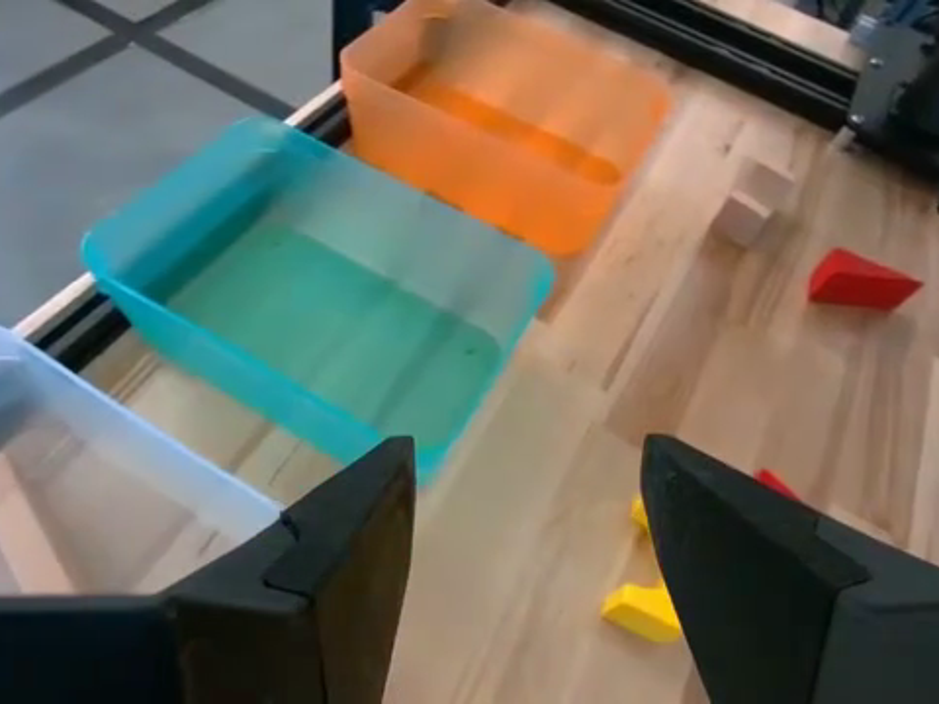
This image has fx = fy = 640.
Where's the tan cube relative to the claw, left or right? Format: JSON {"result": "right"}
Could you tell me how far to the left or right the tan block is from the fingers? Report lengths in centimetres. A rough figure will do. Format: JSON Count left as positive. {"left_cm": 19}
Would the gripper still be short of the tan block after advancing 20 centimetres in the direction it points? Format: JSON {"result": false}
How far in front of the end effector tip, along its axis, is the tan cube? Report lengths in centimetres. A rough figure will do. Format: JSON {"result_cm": 33}
